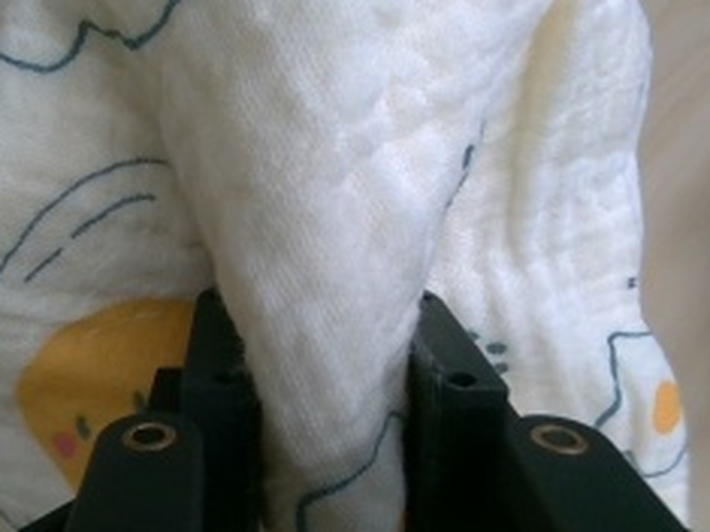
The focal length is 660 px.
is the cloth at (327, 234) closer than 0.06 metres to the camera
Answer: no
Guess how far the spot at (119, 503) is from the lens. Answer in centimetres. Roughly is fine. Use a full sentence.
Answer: From the lens, the spot at (119, 503) is about 6 centimetres away.
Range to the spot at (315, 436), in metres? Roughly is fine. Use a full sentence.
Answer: From the viewpoint of this photo, the spot at (315, 436) is 0.08 metres away.
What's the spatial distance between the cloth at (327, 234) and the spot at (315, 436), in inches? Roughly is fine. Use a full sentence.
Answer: The Euclidean distance from the cloth at (327, 234) to the spot at (315, 436) measures 1 inch.
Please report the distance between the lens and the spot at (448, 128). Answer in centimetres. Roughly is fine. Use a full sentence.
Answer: The distance between the lens and the spot at (448, 128) is 9 centimetres.
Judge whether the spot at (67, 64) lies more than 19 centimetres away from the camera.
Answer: no
